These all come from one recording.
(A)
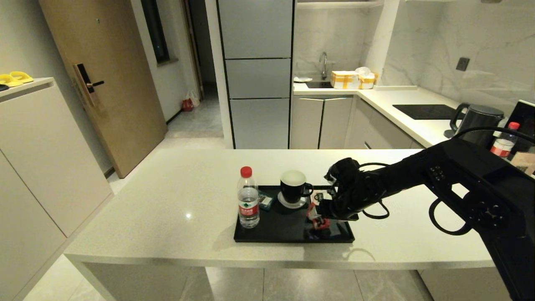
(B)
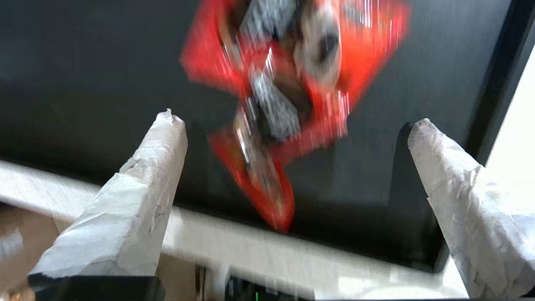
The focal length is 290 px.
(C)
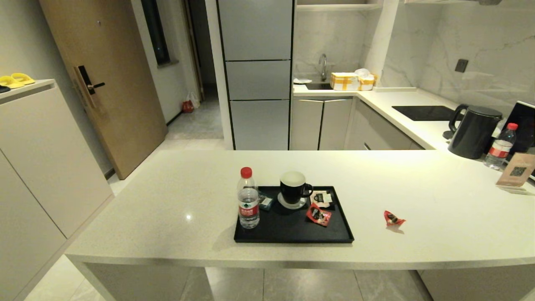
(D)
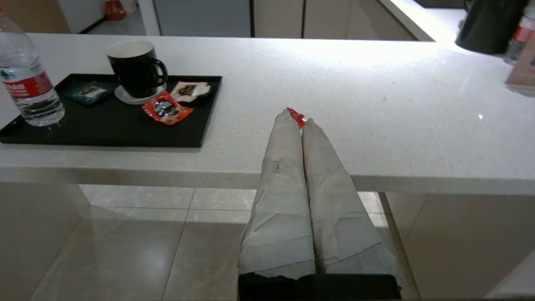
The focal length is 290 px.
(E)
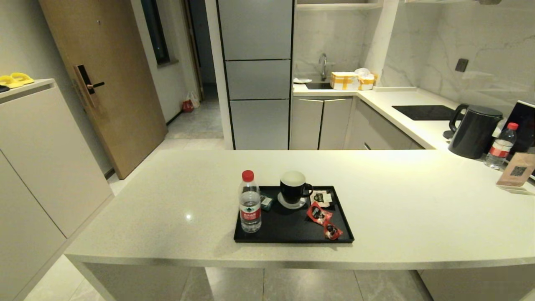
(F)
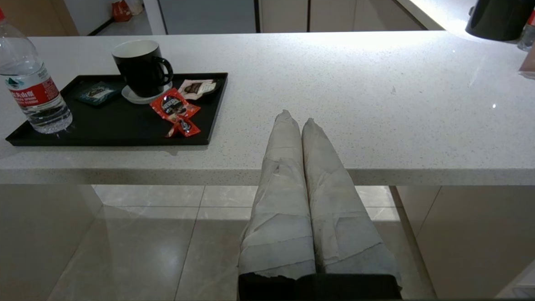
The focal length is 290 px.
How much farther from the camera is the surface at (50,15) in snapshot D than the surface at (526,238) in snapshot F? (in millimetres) 2008 millimeters
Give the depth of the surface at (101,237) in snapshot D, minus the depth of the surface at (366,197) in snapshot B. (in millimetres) 1195 millimeters
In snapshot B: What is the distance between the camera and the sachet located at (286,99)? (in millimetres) approx. 116 millimeters
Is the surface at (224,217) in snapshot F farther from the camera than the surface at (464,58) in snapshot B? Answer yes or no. yes
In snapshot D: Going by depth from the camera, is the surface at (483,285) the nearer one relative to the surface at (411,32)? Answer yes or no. yes
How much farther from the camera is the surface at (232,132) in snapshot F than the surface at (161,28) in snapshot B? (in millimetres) 364 millimeters
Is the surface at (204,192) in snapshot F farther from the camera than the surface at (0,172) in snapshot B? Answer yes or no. yes
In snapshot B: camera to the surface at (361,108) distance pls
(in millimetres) approx. 139 millimeters
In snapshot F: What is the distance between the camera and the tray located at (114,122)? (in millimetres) approx. 561 millimeters
